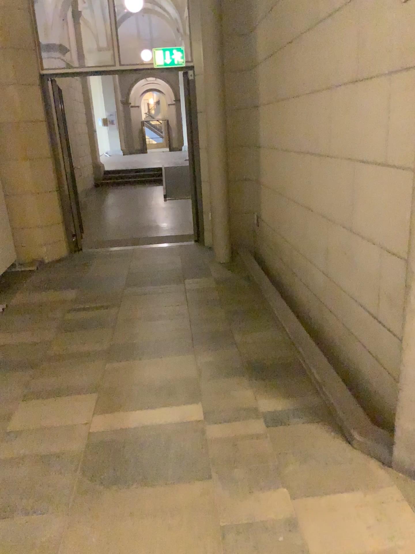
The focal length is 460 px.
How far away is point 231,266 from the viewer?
4.96m

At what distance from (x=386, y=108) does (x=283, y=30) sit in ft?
6.23

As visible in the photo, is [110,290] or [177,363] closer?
[177,363]

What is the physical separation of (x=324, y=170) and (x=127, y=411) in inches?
76.3

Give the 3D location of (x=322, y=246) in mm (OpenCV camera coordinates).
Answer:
(804, -168, 3195)

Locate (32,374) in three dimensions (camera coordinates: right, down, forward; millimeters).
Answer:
(-1129, 670, 2975)

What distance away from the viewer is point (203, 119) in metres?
4.78

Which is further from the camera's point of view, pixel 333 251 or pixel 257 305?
pixel 257 305

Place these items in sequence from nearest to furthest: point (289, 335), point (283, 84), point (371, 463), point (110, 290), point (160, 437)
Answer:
point (371, 463), point (160, 437), point (289, 335), point (283, 84), point (110, 290)

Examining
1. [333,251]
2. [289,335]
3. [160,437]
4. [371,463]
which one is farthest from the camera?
[289,335]

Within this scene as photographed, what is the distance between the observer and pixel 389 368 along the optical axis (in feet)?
7.57

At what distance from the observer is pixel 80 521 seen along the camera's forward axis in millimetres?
1806

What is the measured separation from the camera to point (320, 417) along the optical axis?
2375 millimetres

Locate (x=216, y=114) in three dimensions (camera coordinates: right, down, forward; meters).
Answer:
(0.10, -1.62, 4.78)

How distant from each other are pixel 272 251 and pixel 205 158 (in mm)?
1244

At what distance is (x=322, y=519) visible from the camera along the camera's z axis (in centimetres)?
176

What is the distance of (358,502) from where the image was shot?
1833mm

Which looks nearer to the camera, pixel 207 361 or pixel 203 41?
pixel 207 361

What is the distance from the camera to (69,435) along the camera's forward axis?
7.68ft

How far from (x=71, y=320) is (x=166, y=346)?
3.23ft

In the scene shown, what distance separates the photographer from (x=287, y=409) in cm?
246

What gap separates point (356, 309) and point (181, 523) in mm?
1511

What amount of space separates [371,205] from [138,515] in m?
1.79
